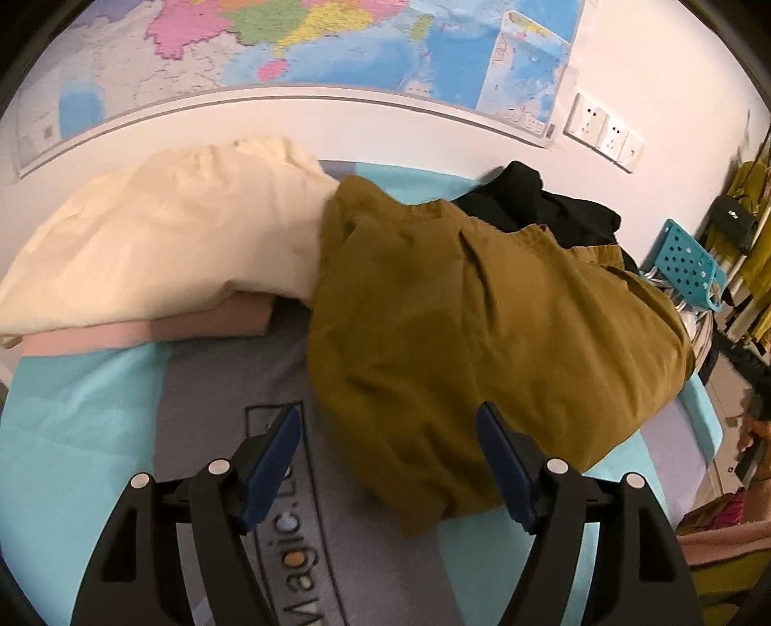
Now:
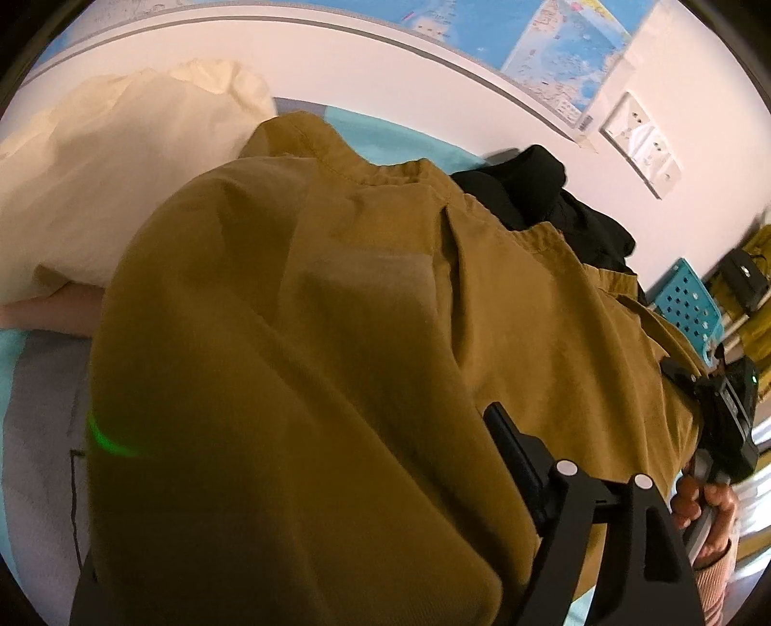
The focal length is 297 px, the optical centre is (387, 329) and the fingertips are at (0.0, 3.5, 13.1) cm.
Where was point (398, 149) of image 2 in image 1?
[412, 186]
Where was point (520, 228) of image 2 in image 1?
[515, 230]
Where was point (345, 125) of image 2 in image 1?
[373, 175]
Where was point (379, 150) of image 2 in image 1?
[400, 191]
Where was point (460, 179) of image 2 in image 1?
[464, 204]
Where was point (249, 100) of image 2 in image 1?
[307, 167]
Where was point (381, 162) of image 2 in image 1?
[409, 201]
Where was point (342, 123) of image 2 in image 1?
[371, 175]
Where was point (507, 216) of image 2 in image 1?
[503, 223]
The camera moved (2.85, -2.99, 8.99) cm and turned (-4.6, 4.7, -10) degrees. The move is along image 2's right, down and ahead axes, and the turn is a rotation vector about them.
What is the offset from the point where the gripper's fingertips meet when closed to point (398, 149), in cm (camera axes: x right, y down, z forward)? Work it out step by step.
Same point in image 1: (412, 186)
Lens distortion: too large to triangulate
Estimated depth ≈ 26.7 cm
Right of the camera ≈ 1.2 cm
Down from the camera ≈ -18.8 cm
Offset = (right, down, depth) − fingertips = (1.2, -18.8, 26.7) − (0.0, 3.5, 13.1) = (1.2, -22.3, 13.6) cm
Would the fingertips close on that exact spot? no
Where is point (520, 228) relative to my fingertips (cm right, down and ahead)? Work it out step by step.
Same point in image 1: (515, 230)
Lens distortion: too large to triangulate
Estimated depth ≈ 27.7 cm
Right of the camera ≈ 14.0 cm
Down from the camera ≈ -10.7 cm
Offset = (right, down, depth) − fingertips = (14.0, -10.7, 27.7) − (0.0, 3.5, 13.1) = (14.0, -14.2, 14.6) cm
Would the fingertips close on that exact spot? no
